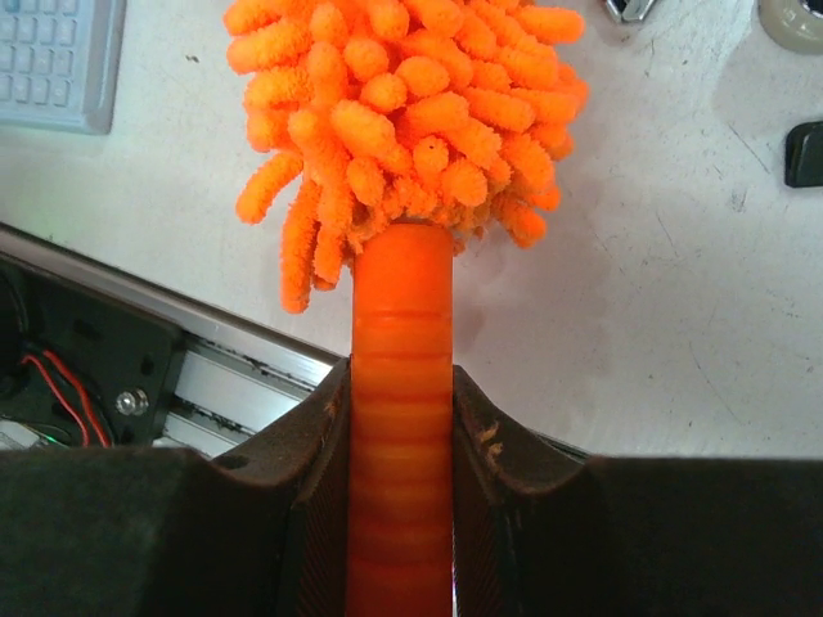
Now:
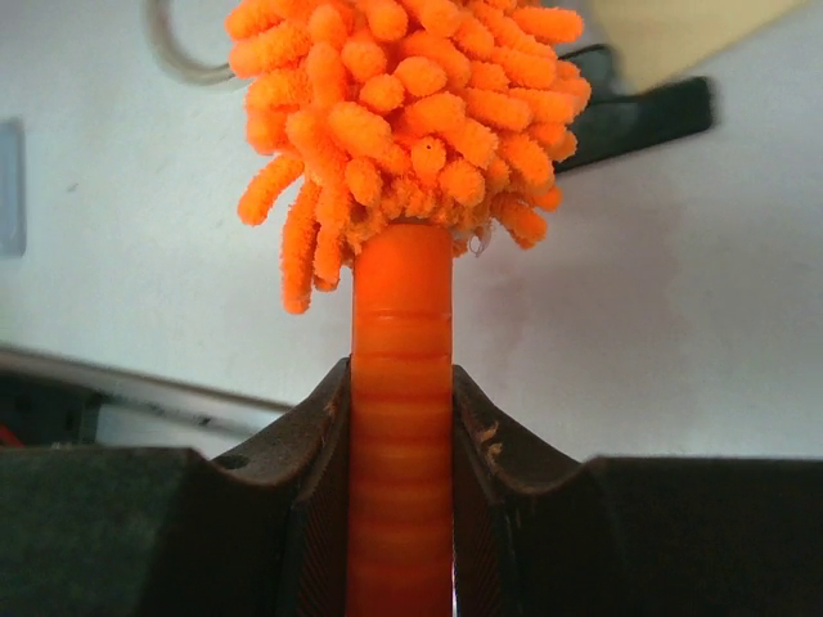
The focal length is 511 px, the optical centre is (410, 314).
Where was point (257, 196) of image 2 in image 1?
moved
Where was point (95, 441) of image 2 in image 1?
[174, 393]
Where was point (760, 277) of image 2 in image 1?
out of view
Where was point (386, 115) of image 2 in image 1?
moved
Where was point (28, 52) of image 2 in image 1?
out of view
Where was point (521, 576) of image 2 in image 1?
on the gripper
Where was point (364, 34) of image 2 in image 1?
moved
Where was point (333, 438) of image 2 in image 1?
on the gripper
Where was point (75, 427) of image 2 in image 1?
[158, 371]
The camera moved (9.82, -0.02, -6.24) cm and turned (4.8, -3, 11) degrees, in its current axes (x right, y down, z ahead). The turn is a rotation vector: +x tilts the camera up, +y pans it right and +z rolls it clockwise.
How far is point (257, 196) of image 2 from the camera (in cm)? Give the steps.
Match in image 1: it moved, so can't triangulate
Depth by eye: about 11.5 cm
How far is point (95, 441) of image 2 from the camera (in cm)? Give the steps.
Match in image 1: (174, 393)
Lens distortion: small
Corrected for the turn = (174, 393) rotated by (-4.8, 3, -11) degrees = (225, 476)
Parallax in x = 225 - 95 = 130 px
Pixels from centre = 225 - 410 = -185 px
Depth = (focal length * move right - pixels from centre * move ahead) / parallax = (511 * 9.82 - (-185) * (-6.24)) / 130 = (5018.02 - 1154.4) / 130 = 3863.62 / 130 = 29.7 cm
